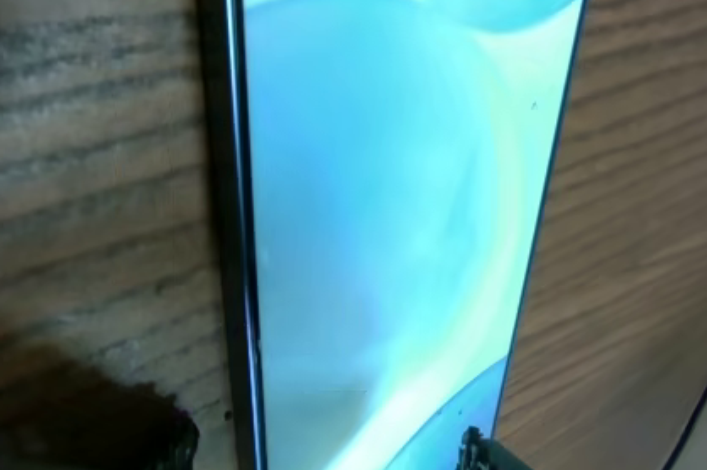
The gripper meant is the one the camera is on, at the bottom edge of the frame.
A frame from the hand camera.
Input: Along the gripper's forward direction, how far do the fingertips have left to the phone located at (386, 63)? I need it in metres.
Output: Close to 0.015 m.
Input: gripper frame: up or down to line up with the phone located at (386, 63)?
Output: Shift up.
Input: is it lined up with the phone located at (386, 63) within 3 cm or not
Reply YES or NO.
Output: NO
